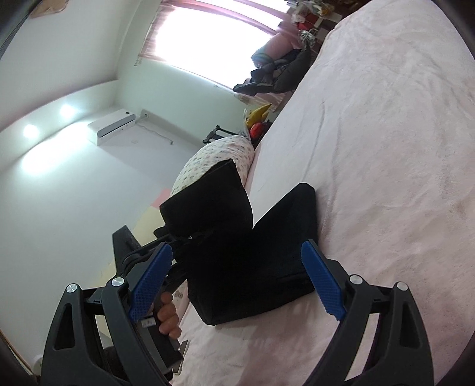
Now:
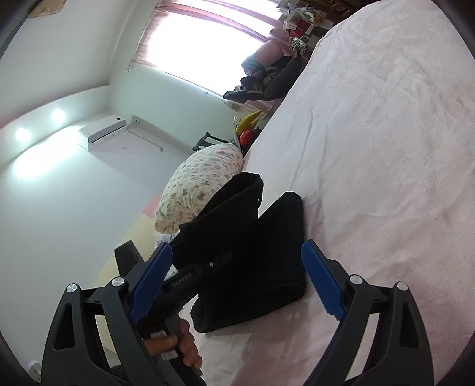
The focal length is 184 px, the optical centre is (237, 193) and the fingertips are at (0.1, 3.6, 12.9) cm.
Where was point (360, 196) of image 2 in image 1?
[375, 187]
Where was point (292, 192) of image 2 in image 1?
[305, 184]
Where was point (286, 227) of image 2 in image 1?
[300, 219]
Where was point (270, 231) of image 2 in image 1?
[281, 222]
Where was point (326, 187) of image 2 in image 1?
[340, 179]
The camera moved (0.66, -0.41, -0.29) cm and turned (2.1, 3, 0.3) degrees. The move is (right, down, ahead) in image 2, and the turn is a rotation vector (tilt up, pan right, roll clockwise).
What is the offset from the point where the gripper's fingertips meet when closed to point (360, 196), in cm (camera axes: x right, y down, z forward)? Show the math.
Match in image 1: (375, 187)
Lens distortion: too large to triangulate
Depth by eye: about 17.9 cm
Right of the camera: about 14.3 cm
Down from the camera: about 0.3 cm
From the fingertips = (right, down, depth) - fingertips = (14.3, 0.3, 17.9) - (0.1, 3.6, 12.9) = (14.2, -3.3, 5.0) cm
Between the fingers? no
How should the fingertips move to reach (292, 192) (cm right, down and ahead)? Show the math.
Match in image 1: (305, 184)
Lens distortion: small
Corrected for the turn = (305, 184) rotated by (-2.1, -3, -0.3) degrees = (294, 191)
Shift in x = 294 - 292 = 2 px, too small to triangulate
Depth by eye: about 31.9 cm
Right of the camera: about 9.8 cm
Down from the camera: about -0.2 cm
From the fingertips = (right, down, depth) - fingertips = (9.8, -0.2, 31.9) - (0.1, 3.6, 12.9) = (9.7, -3.8, 19.0) cm
Between the fingers? no
